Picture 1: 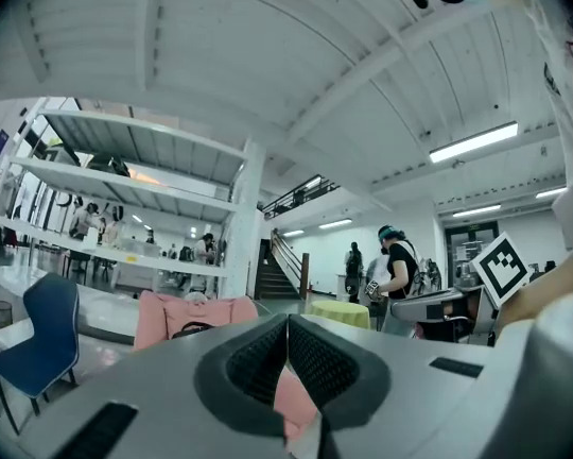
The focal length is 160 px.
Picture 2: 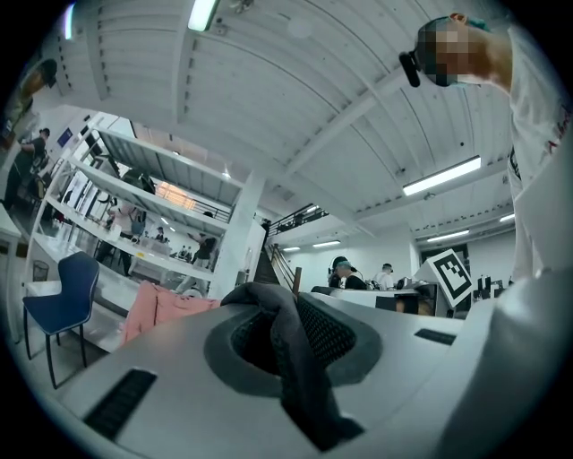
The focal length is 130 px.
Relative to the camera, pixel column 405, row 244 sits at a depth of 2.9 m.
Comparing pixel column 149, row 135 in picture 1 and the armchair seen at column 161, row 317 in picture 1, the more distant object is pixel column 149, row 135 in picture 1.
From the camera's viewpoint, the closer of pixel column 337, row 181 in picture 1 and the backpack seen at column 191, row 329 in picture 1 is the backpack seen at column 191, row 329 in picture 1.
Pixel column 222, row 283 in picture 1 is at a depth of 1.3 m.
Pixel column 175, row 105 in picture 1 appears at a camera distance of 1.3 m.
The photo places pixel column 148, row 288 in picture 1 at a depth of 1.3 m.
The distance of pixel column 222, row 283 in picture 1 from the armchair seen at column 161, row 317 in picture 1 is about 0.7 m.
